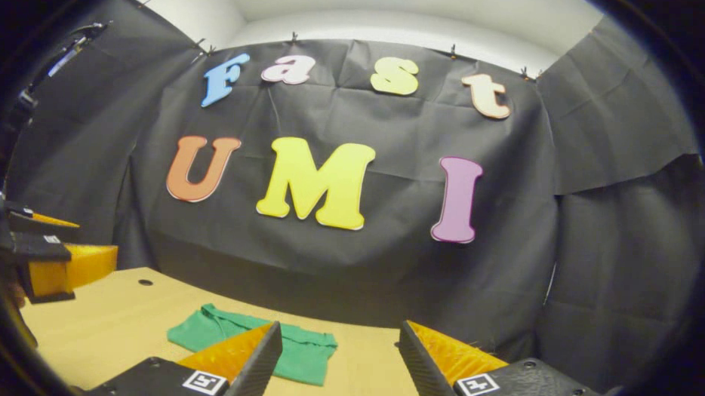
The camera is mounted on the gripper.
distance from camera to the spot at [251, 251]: 27.4 inches
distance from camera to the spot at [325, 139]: 31.4 inches
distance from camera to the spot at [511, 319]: 23.2 inches
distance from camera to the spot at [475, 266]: 26.8 inches
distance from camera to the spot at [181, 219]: 27.9 inches
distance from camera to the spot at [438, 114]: 32.5 inches
